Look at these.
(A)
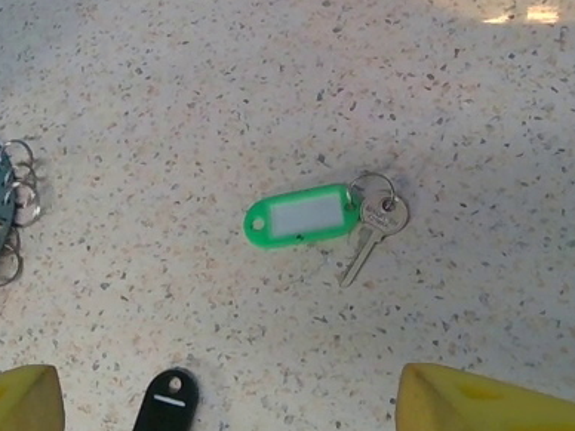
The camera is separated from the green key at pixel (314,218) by 24 centimeters.
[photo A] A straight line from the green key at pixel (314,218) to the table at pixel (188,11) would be 14 centimeters long.
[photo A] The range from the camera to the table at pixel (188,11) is 30 centimeters.
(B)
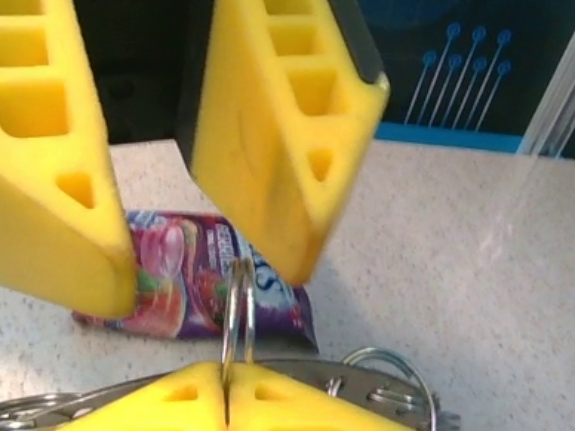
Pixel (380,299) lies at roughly 47 centimeters from the camera.
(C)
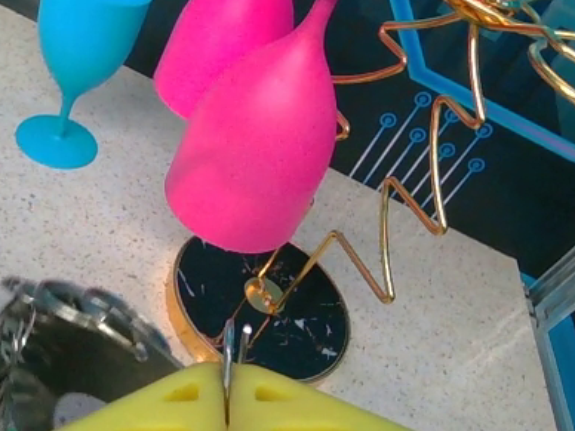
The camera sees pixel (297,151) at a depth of 28 centimeters.
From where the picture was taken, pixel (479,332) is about 60 centimeters away.
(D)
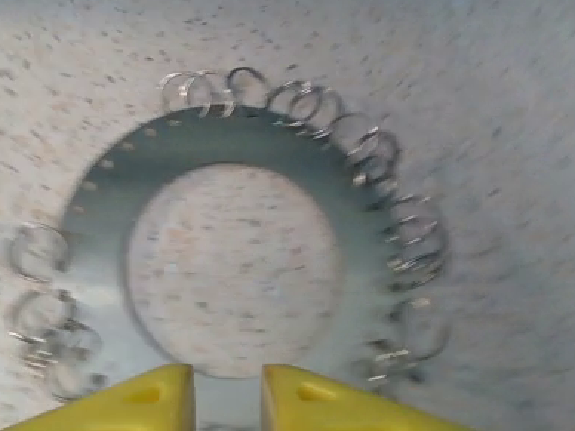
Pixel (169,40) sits 26 centimeters from the camera.
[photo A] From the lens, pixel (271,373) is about 22 centimeters away.
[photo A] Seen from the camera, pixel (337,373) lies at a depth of 22 centimeters.
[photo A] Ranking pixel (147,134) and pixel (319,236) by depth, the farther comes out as pixel (147,134).
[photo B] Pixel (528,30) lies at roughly 77 centimeters from the camera.
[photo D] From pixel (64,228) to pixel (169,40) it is 10 centimeters.
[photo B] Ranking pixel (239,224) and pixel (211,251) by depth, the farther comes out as pixel (211,251).
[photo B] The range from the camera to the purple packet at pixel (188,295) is 39 centimeters.
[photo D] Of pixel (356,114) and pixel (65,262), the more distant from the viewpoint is pixel (356,114).
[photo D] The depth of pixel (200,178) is 24 centimeters.
